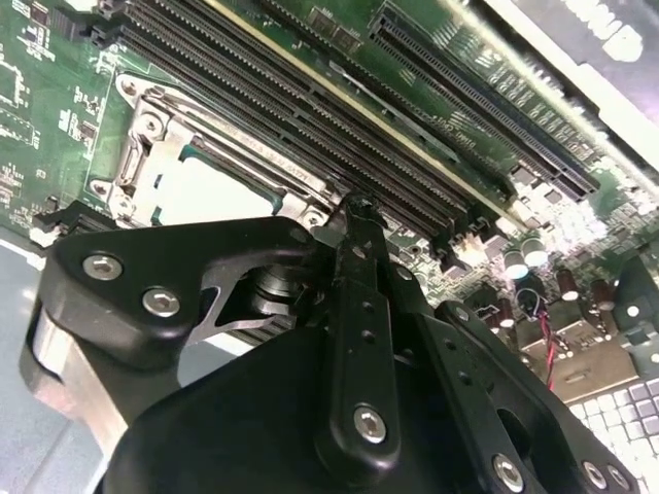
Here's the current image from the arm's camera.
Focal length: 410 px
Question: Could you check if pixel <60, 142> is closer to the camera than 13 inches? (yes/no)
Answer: yes

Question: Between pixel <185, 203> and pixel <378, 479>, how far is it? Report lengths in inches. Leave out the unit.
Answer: 5.3

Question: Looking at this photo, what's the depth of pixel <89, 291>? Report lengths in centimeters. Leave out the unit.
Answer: 6.5

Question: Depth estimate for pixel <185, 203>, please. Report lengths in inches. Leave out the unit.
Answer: 6.5

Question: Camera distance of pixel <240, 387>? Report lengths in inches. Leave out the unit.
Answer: 2.6

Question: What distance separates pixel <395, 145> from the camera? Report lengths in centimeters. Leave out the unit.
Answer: 13.9

